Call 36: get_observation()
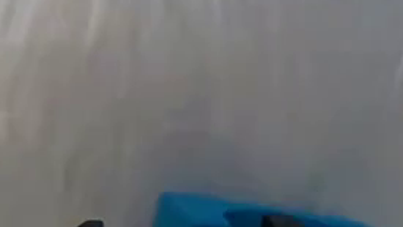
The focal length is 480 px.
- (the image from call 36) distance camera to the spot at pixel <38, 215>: 11.4 cm
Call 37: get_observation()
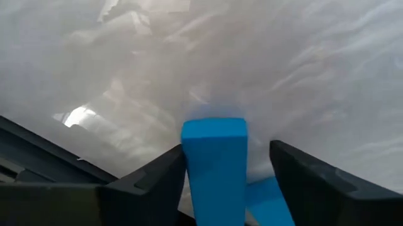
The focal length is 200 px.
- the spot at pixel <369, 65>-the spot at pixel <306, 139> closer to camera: The spot at pixel <369, 65>
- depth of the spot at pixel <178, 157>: 8.4 cm
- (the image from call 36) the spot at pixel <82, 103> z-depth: 11.7 cm
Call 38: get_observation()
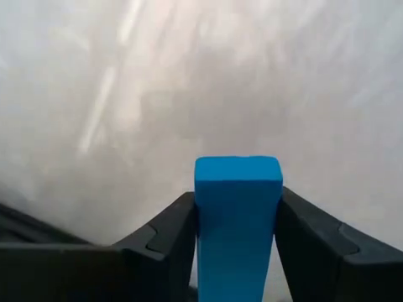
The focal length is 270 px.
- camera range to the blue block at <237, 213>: 9.0 cm
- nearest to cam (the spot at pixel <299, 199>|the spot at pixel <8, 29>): The spot at pixel <299, 199>
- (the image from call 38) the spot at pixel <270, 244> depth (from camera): 9.8 cm
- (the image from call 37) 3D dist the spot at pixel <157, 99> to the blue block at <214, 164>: 3.9 cm
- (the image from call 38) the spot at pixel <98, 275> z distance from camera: 3.5 cm
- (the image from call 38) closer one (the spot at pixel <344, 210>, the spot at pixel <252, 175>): The spot at pixel <252, 175>
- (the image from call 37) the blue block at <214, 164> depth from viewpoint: 9.0 cm
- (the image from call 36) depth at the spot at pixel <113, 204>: 12.0 cm
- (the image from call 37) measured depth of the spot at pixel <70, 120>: 10.1 cm
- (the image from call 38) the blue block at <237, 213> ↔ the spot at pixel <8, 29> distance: 17.4 cm
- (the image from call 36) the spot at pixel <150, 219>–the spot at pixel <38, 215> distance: 2.9 cm
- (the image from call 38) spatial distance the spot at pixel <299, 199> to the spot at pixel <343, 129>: 10.9 cm
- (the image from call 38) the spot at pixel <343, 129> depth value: 17.8 cm
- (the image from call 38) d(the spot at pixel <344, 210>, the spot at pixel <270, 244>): 12.5 cm
